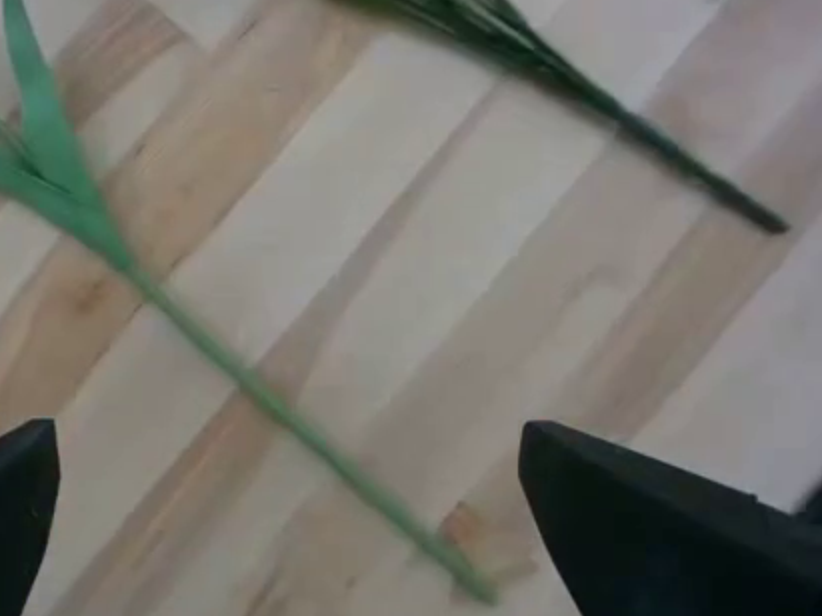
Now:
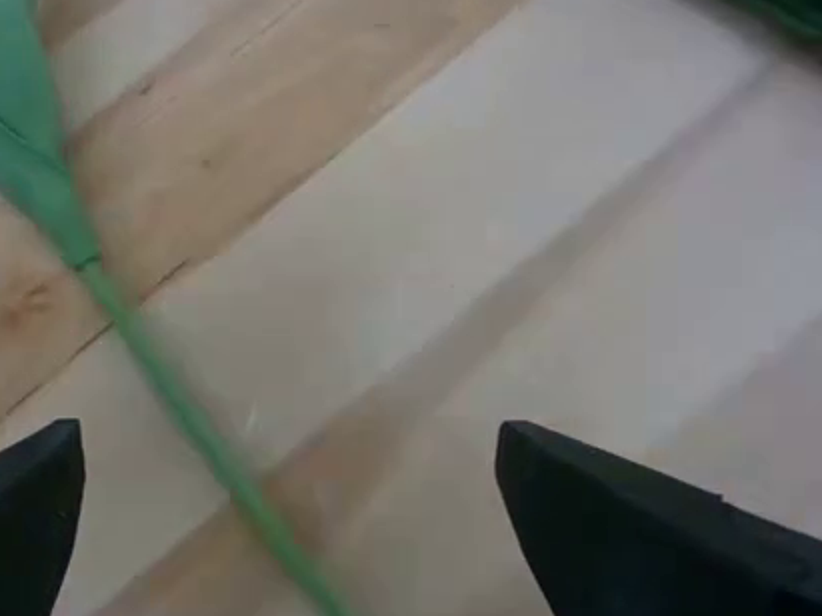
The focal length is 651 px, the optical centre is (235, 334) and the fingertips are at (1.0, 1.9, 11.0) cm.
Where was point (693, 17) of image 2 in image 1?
[452, 60]
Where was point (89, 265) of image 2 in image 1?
[128, 266]
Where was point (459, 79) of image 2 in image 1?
[325, 117]
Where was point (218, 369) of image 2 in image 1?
[216, 312]
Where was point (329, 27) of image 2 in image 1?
[243, 94]
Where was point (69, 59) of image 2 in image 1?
[88, 139]
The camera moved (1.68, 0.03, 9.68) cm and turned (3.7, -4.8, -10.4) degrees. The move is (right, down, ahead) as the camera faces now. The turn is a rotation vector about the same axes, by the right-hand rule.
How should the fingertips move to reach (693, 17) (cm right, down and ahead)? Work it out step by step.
Match in image 1: (452, 60)
Lens distortion: small
Without the rotation = (452, 60) rotated by (-3.7, 4.8, 10.4) degrees = (552, 148)
Parallax in x = 552 − 693 = -141 px
Pixels from centre = 552 − 235 = 317 px
Depth = (focal length × move right − pixels from centre × move ahead) ÷ parallax = (651 × 1.68 − 317 × 9.68) ÷ (-141) = (1093.68 − 3068.56) ÷ (-141) = -1974.88 ÷ (-141) = 14.0 cm
Right of the camera ≈ 10.0 cm
Down from the camera ≈ -6.9 cm
Offset = (right, down, depth) − fingertips = (10.0, -6.9, 14.0) − (1.0, 1.9, 11.0) = (9.0, -8.8, 3.0) cm
Would closing now pinch that exact spot? no
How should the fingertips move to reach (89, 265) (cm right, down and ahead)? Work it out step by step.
Match in image 1: (128, 266)
Lens distortion: small
Without the rotation = (128, 266) rotated by (-3.7, 4.8, 10.4) degrees = (194, 296)
Parallax in x = 194 − 89 = 105 px
Pixels from centre = 194 − 235 = -41 px
Depth = (focal length × move right − pixels from centre × move ahead) ÷ parallax = (651 × 1.68 − (-41) × 9.68) ÷ 105 = (1093.68 − (-396.88)) ÷ 105 = 1490.56 ÷ 105 = 14.2 cm
Right of the camera = (x − centre x) × depth ÷ focal length = (89 − 235) × 14.2 ÷ 651 = -3.2 cm
Down from the camera = (y − centre y) × depth ÷ focal length = (265 − 334) × 14.2 ÷ 651 = -1.5 cm
Offset = (right, down, depth) − fingertips = (-3.2, -1.5, 14.2) − (1.0, 1.9, 11.0) = (-4.2, -3.4, 3.2) cm
Would closing now pinch that exact spot? no
